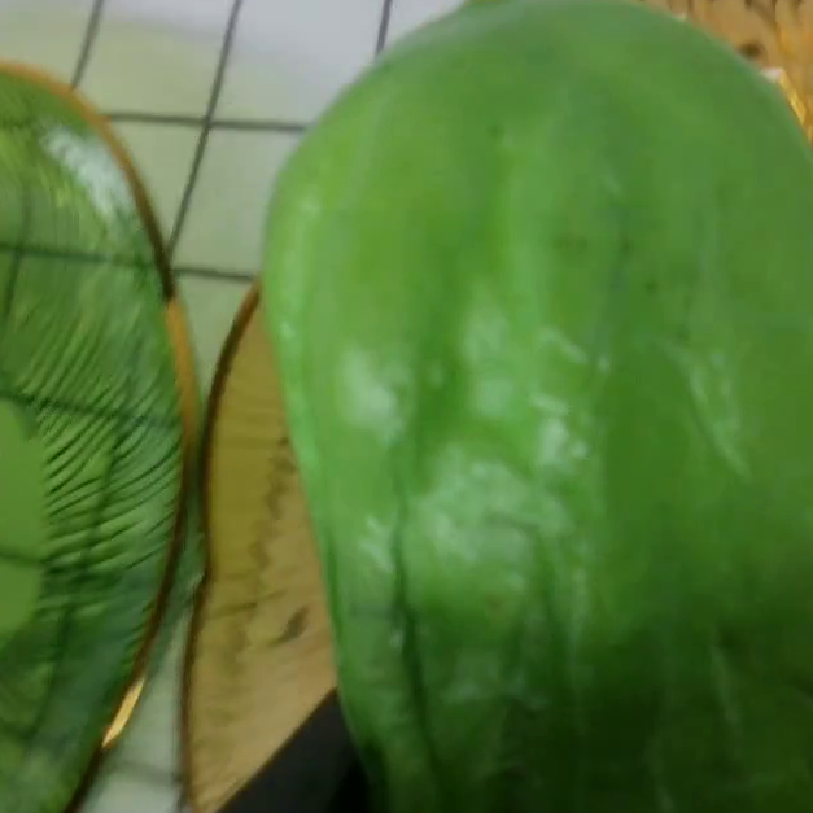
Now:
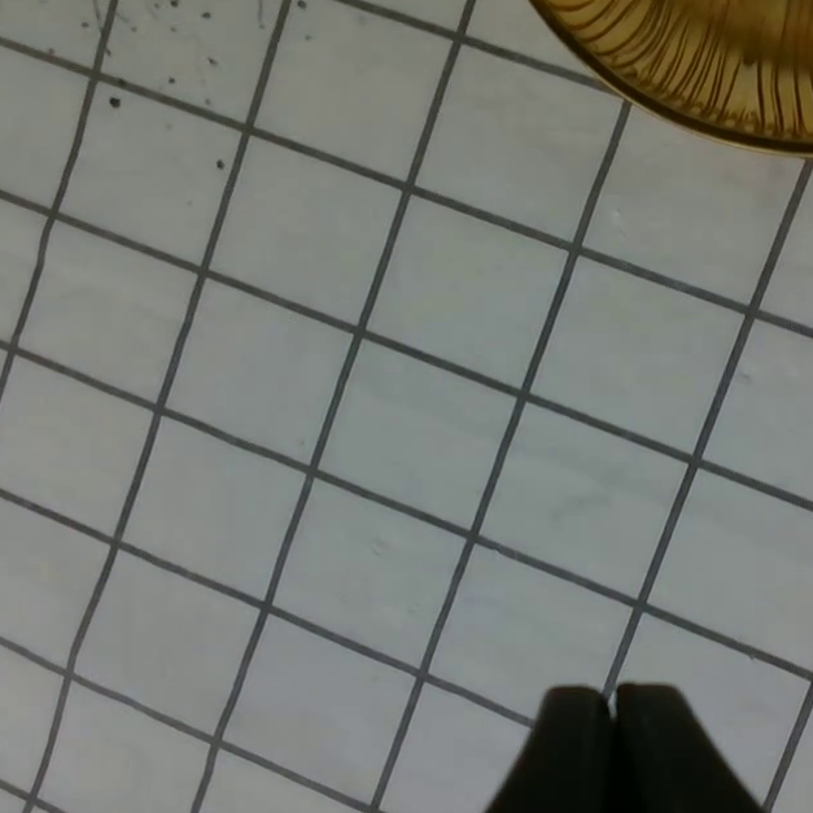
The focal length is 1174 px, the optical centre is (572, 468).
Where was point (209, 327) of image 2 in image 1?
out of view
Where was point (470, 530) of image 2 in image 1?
out of view
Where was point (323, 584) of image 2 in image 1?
out of view
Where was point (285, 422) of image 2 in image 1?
out of view
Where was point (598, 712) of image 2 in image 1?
on the gripper
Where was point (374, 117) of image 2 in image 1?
out of view
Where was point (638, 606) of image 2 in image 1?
out of view
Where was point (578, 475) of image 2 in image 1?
out of view
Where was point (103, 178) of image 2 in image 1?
out of view
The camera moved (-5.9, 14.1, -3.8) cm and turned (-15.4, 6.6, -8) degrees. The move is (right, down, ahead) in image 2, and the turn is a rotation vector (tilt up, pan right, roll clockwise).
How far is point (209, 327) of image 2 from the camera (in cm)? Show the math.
In image 1: out of view, so can't triangulate
Estimated depth ≈ 32.3 cm
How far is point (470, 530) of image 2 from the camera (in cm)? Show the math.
In image 1: out of view, so can't triangulate
Estimated depth ≈ 31.2 cm
